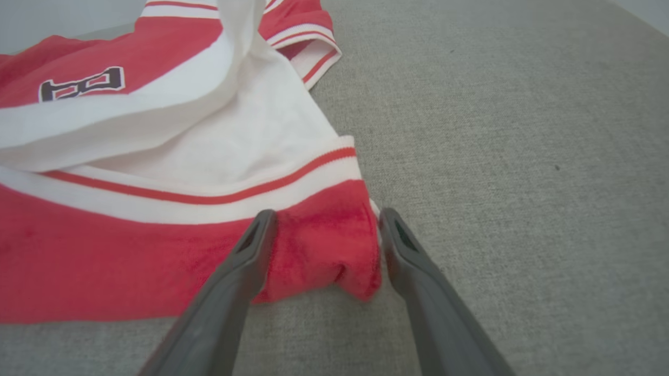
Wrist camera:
the spot at (x=446, y=134) minus the spot at (x=185, y=229) depth:
1 inch
the spot at (x=572, y=82) depth estimate:
6 inches
depth at the spot at (x=417, y=324):
3 inches
